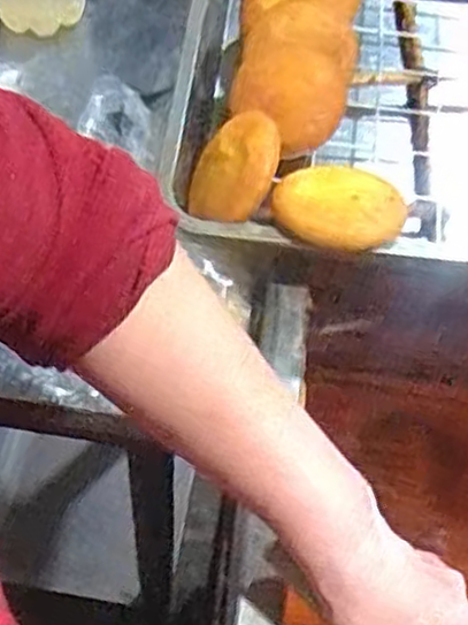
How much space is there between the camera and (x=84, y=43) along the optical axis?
33.97 inches

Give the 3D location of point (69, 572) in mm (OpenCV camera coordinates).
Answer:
(-237, 376, 1093)

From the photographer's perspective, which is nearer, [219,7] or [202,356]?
[202,356]

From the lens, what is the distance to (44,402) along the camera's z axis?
57.6 cm

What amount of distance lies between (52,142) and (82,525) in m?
0.864

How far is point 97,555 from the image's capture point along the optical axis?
1.094 meters

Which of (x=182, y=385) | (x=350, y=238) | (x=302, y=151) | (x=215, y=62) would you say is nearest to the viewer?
(x=182, y=385)

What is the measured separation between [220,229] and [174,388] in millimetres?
194

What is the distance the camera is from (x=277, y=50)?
63.0cm

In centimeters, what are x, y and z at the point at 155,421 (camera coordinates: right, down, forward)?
(-3.7, 5.2, 37.4)

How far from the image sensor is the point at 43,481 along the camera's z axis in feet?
3.671

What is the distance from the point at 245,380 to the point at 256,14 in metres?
0.373

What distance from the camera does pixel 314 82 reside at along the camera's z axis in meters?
0.611

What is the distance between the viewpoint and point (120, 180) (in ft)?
1.193

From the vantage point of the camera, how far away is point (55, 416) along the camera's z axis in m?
0.585

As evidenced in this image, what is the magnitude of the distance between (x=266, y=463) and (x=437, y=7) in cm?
50.8

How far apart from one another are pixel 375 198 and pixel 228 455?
0.779ft

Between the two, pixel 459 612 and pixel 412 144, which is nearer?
pixel 459 612

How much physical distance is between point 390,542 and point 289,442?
77mm

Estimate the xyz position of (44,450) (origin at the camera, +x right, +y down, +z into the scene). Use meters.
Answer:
(-0.276, 0.200, 1.120)

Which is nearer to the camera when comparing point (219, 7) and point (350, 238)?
point (350, 238)

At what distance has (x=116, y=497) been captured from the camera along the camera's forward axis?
110.2cm

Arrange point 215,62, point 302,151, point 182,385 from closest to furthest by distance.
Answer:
1. point 182,385
2. point 302,151
3. point 215,62
